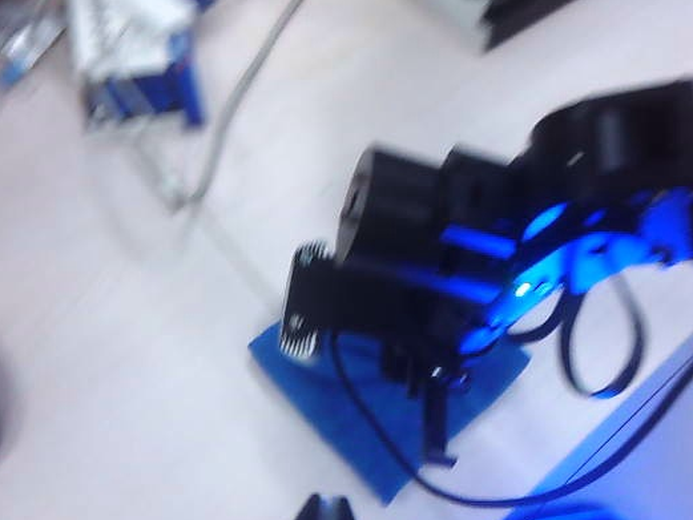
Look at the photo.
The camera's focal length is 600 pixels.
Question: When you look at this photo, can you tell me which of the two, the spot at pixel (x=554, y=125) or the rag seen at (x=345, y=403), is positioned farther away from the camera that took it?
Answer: rag seen at (x=345, y=403)

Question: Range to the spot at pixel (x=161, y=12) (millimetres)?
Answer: 561

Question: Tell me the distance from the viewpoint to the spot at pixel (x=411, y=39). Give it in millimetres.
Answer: 610

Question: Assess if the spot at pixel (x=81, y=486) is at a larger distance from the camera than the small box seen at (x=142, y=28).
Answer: No.

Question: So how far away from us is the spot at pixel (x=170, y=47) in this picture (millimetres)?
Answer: 562

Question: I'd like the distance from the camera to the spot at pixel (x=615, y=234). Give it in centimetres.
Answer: 21.5

